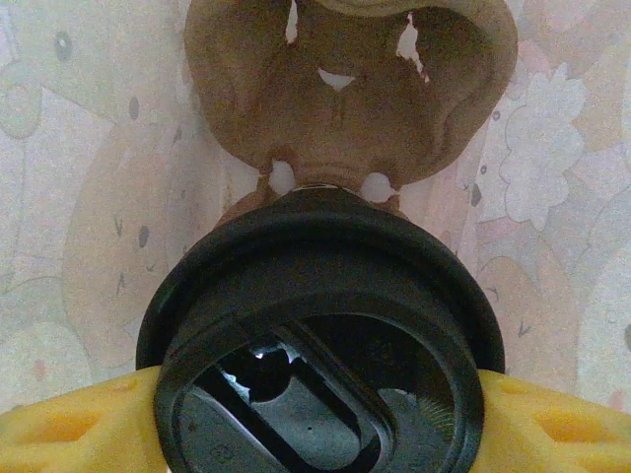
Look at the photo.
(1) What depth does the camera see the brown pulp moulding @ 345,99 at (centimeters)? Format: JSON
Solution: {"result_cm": 13.8}
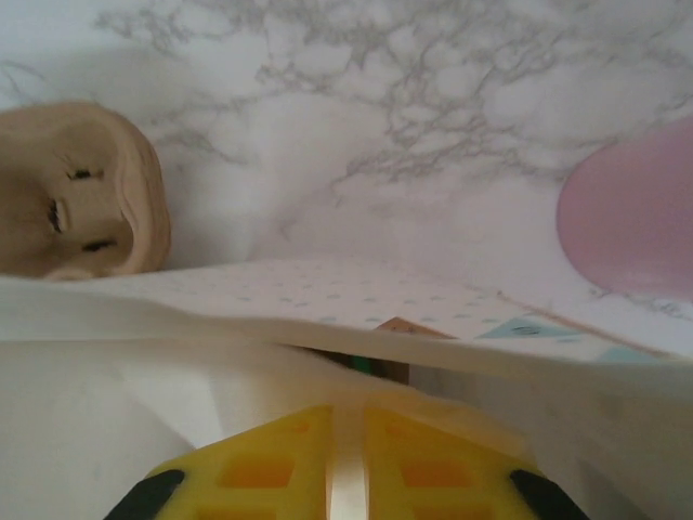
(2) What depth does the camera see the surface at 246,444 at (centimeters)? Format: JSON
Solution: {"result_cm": 7.2}
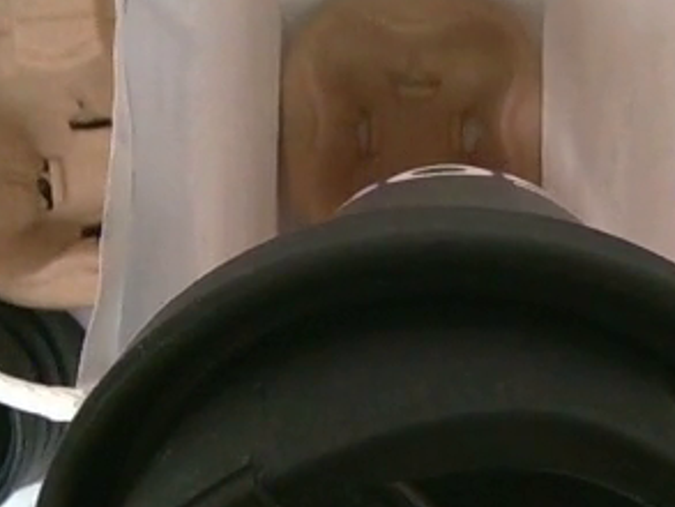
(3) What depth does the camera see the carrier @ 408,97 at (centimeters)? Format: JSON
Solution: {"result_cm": 40.2}
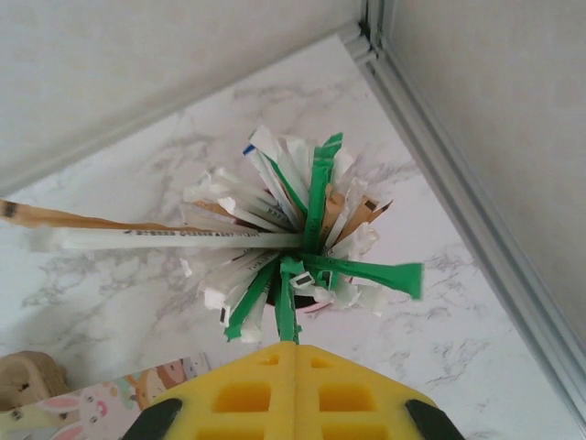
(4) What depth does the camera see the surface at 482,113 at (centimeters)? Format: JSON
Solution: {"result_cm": 39.7}
